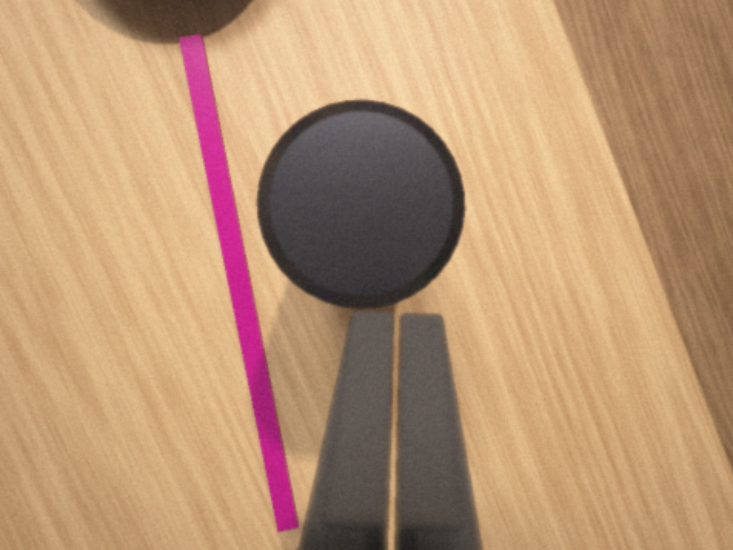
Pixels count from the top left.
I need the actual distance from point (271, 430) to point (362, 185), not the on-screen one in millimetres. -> 176
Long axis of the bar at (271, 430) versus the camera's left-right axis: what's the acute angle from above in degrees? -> 80
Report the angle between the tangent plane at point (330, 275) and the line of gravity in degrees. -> 90
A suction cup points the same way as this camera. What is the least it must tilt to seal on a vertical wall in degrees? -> 86
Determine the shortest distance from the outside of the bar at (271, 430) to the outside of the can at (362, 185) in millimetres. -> 34
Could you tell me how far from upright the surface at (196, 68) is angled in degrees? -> 90
